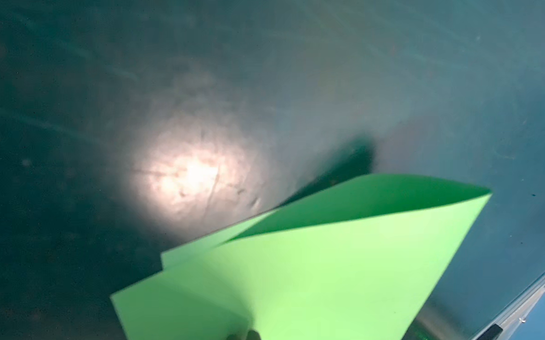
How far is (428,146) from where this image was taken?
0.11m

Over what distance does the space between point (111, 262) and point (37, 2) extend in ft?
0.14

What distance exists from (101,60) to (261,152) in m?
0.04

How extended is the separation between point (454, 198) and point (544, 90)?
83mm

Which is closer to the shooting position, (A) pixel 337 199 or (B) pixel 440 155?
(A) pixel 337 199

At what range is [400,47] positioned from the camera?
7.5 centimetres

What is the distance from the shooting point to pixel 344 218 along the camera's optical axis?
0.08 m

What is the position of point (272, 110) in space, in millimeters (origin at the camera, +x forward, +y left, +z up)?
(63, 0, 11)

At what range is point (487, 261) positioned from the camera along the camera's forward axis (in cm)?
24.7

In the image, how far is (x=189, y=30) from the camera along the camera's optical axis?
0.05 metres

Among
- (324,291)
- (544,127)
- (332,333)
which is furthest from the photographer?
(544,127)

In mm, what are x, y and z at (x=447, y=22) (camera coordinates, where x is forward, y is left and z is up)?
(80, -43, 35)

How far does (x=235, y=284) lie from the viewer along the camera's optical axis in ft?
0.26

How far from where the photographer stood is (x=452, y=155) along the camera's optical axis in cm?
12.1

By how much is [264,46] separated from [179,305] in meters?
0.06

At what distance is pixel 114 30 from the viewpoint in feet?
0.13

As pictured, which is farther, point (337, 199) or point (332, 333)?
point (332, 333)

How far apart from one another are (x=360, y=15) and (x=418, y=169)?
6.5cm

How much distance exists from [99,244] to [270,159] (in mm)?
38

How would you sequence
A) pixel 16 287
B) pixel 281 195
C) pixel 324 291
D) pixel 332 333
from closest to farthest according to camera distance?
pixel 16 287
pixel 281 195
pixel 324 291
pixel 332 333

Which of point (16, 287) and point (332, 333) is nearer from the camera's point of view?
point (16, 287)

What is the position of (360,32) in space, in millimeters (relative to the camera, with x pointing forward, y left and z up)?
(66, -18, 27)

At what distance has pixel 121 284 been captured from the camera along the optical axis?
62mm
